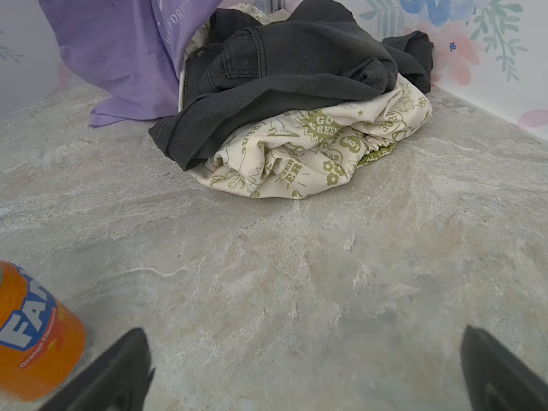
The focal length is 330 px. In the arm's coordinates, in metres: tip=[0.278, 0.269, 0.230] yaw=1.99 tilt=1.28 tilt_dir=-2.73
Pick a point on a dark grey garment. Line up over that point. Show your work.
Dark grey garment: at (310, 62)
Going straight down, the gripper lands: below the picture
Gap right in the picture ≈ 0.009 m
Gap up in the picture ≈ 0.340 m
Picture right, in the arm's axes = (cos(yaw), sin(yaw)) = (cos(1.99), sin(1.99)) = (-0.407, 0.913)
Picture up, in the arm's axes = (-sin(yaw), cos(yaw)) = (-0.913, -0.407)
Move = gap right × picture right + gap up × picture up = 0.009 × (-0.407, 0.913) + 0.340 × (-0.913, -0.407) = (-0.314, -0.130) m
New position = tip + move = (0.278, 0.269) + (-0.314, -0.130) = (-0.036, 0.139) m
Length of the move = √((-0.314)² + (-0.130)²) = 0.340 m
Lined up to begin with (within 0.02 m)? 0.340 ≥ 0.02, so no
